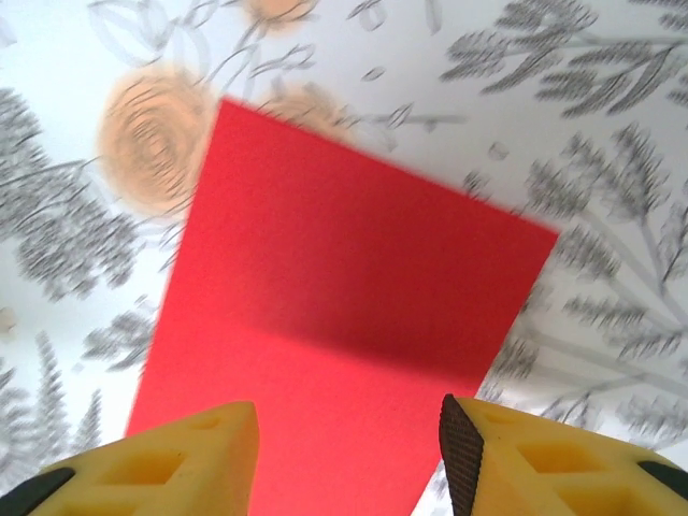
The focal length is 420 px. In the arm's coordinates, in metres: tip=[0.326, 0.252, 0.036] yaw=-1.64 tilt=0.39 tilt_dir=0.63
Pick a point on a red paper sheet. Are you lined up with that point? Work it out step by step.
Red paper sheet: pixel (345, 292)
Spot straight below the gripper: (373, 374)
Offset right in the picture ~ -0.007 m
Offset up in the picture ~ 0.024 m
Picture right, in the arm's axes = (cos(yaw), sin(yaw)) = (cos(-1.64), sin(-1.64)) = (-0.069, -0.998)
Picture up, in the arm's axes = (-sin(yaw), cos(yaw)) = (0.998, -0.069)
Move = offset right * picture right + offset up * picture up = -0.007 * (-0.069, -0.998) + 0.024 * (0.998, -0.069) = (0.024, 0.005) m
Goal = tip + move = (0.326, 0.252) + (0.024, 0.005) = (0.350, 0.257) m
Length of the move = sqrt(0.024**2 + 0.005**2) = 0.025 m
Lined up (within 0.02 m)? 0.025 >= 0.02, so no
